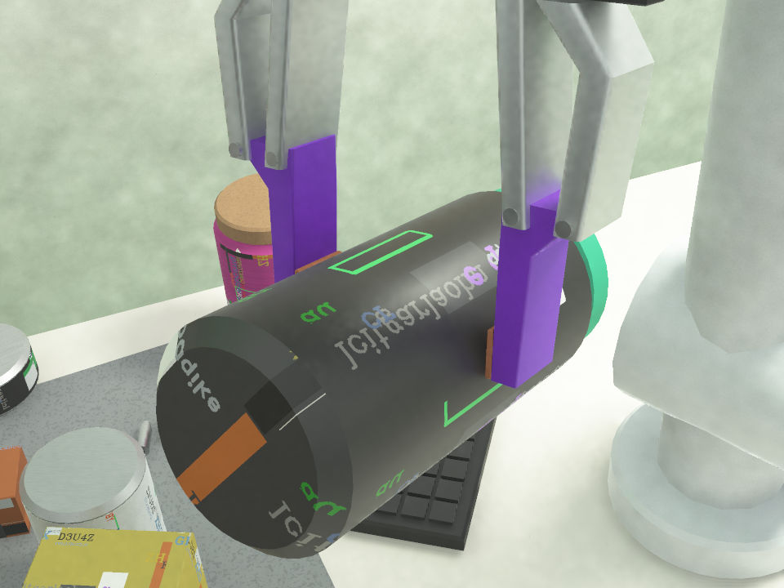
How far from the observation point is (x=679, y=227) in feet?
3.213

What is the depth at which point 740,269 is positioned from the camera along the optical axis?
22.69 inches

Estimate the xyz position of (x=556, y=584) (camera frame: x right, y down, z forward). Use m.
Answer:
(0.105, 0.185, 0.695)

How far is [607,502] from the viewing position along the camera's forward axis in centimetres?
74.3

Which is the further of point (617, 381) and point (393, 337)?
point (617, 381)

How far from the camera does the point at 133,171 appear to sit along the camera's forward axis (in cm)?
116.4

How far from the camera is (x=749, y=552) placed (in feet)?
2.197

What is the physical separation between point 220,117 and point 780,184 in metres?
0.742

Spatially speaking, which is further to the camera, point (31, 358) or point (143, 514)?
point (31, 358)

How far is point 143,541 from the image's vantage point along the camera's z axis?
1.597 ft

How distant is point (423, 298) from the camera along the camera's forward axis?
29.4 centimetres

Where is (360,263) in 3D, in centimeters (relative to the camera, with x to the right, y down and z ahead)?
(-0.9, -0.8, 30.1)

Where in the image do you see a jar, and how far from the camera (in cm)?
(350, 377), 26.4 cm

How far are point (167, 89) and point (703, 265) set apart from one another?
27.10 inches

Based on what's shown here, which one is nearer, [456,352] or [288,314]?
[288,314]

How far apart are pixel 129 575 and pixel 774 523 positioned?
0.410 metres

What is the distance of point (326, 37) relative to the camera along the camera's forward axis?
1.039 feet

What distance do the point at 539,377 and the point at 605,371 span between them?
1.688 feet
